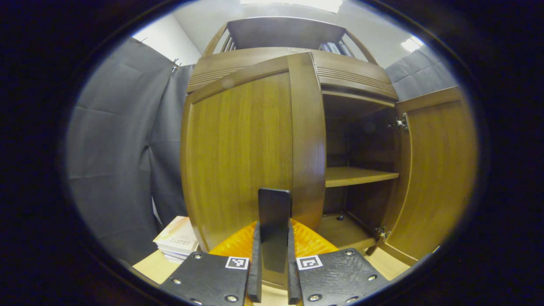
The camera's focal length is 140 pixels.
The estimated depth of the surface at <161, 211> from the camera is 69.3 centimetres.
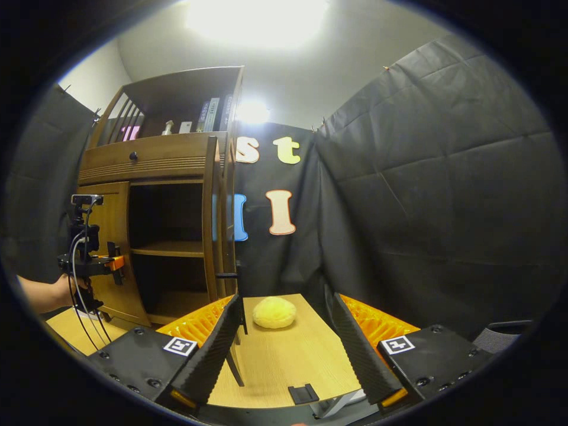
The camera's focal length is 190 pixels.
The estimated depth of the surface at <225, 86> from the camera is 62.8 centimetres.
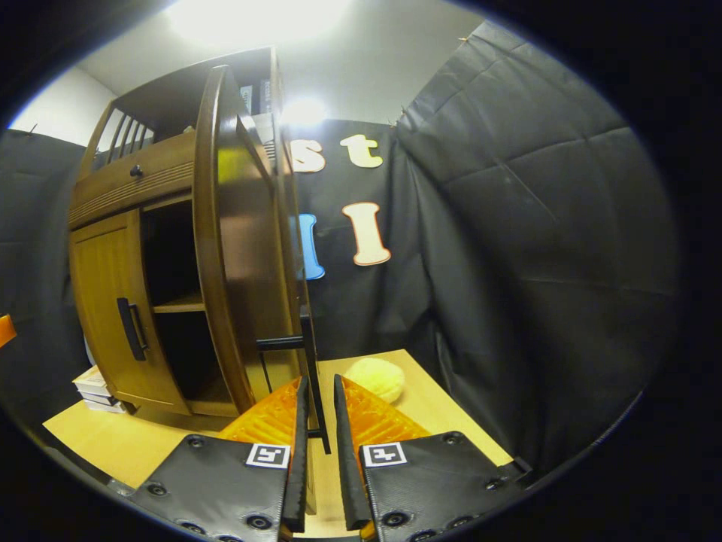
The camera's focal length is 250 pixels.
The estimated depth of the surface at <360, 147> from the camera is 118.7 centimetres.
